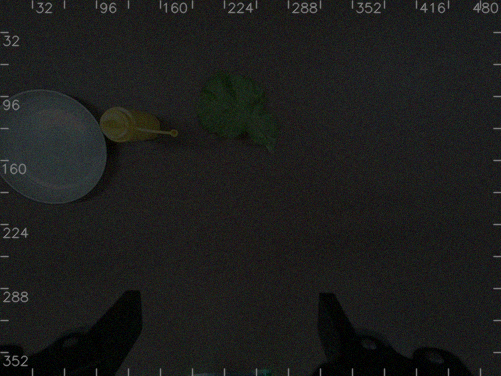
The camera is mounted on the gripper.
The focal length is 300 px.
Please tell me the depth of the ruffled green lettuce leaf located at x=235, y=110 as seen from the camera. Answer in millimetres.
535mm
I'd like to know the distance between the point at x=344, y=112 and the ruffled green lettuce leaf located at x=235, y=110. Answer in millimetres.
201mm
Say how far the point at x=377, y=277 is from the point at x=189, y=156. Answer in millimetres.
451mm
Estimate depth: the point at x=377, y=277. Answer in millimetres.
625mm
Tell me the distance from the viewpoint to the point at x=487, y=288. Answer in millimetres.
641mm
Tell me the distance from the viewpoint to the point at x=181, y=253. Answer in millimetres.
598mm
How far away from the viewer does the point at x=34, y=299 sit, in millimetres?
604mm
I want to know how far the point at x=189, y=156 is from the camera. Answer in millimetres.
562mm
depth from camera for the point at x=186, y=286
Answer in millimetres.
612mm
